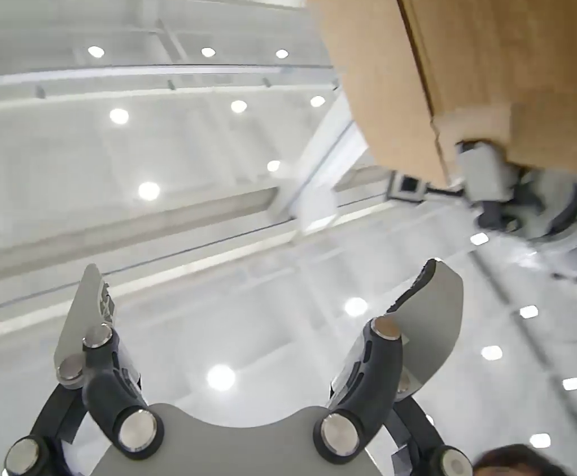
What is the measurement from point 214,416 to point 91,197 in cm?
284.7

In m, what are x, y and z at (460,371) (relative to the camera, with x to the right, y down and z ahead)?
(2.169, 1.691, 3.560)

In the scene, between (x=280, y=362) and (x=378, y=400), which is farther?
(x=280, y=362)

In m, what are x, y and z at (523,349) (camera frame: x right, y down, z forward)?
(3.316, 1.566, 3.977)

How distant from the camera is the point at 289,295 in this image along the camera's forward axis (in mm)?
3603

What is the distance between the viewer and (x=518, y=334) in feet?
13.33

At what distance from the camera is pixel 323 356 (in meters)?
3.48

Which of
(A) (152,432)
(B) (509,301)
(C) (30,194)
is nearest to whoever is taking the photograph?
(A) (152,432)

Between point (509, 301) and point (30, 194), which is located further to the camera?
point (509, 301)

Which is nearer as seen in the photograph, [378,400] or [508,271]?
[378,400]

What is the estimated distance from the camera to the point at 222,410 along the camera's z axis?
2950 mm

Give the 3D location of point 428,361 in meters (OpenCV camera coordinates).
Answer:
(0.043, 0.038, 0.086)

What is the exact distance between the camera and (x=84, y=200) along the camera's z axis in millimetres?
2682

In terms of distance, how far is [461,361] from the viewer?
362.1 cm

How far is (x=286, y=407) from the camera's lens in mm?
3123

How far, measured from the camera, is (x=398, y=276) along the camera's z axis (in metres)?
4.12

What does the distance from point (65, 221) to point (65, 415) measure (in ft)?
11.25

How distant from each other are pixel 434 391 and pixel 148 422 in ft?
13.73

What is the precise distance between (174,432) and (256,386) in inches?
139.52

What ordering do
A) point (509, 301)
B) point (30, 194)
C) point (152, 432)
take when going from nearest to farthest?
point (152, 432) → point (30, 194) → point (509, 301)

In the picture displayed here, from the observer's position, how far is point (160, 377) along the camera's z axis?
9.250ft

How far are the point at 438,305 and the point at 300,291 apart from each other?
364.0 cm

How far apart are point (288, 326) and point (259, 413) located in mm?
1048
